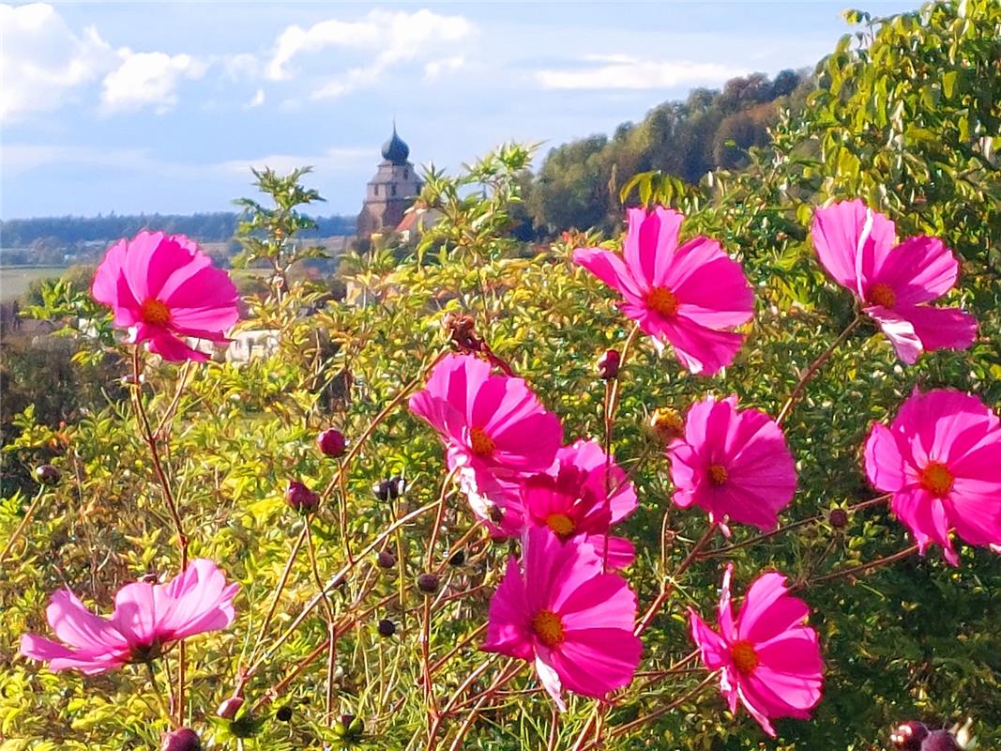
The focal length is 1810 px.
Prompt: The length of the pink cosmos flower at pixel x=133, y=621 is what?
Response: 77 millimeters

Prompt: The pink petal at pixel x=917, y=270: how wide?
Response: 27 millimeters

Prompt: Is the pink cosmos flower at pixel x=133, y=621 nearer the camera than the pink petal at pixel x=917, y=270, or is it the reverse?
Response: the pink cosmos flower

